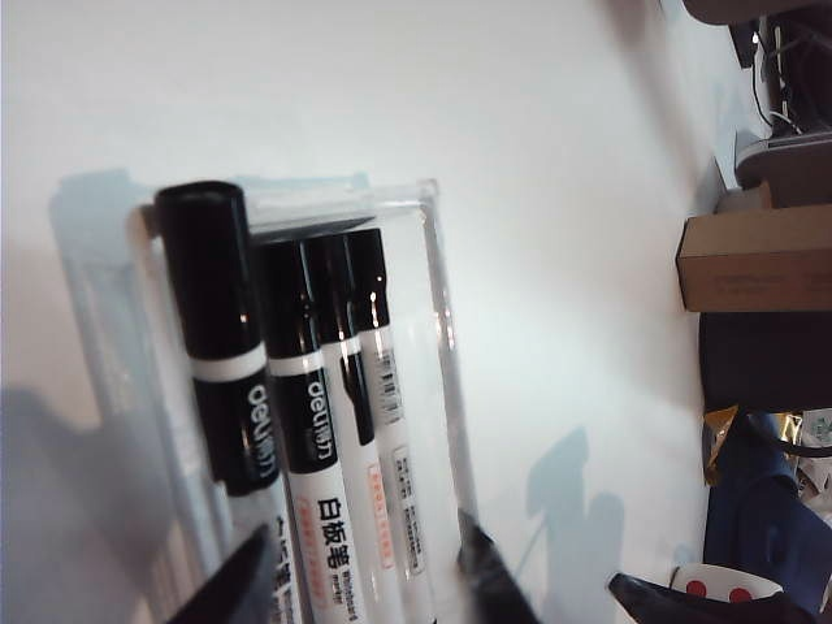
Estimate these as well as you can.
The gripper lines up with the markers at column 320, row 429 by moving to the left.
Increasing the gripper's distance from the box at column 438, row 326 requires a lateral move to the left.
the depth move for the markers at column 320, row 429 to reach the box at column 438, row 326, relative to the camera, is farther
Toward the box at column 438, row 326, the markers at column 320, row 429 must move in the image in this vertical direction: up.
